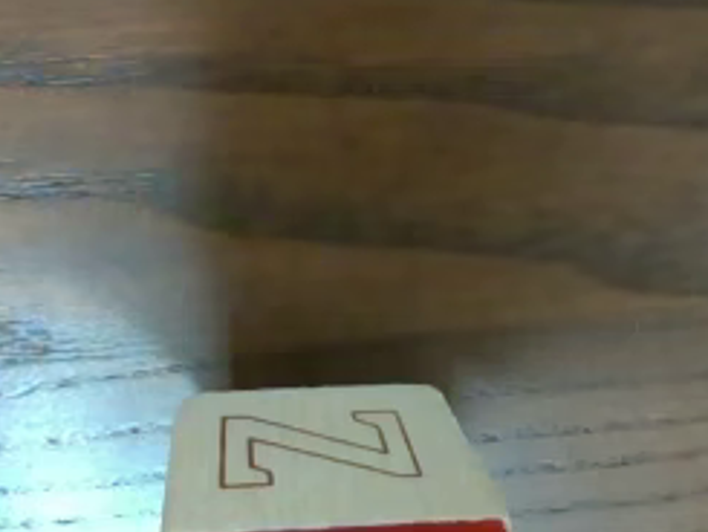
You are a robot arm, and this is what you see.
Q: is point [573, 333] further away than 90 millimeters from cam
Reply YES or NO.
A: YES
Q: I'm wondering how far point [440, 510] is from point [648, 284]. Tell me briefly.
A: Between point [648, 284] and point [440, 510], the distance is 5.1 centimeters.
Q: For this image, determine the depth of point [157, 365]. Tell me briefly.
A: From the lens, point [157, 365] is about 11.8 centimeters away.
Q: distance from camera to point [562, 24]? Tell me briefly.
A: In this image, the depth of point [562, 24] is roughly 10.9 centimeters.
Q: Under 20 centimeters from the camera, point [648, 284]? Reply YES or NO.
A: YES
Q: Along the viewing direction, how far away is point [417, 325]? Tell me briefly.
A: The estimated depth of point [417, 325] from the camera is 11.8 centimeters.
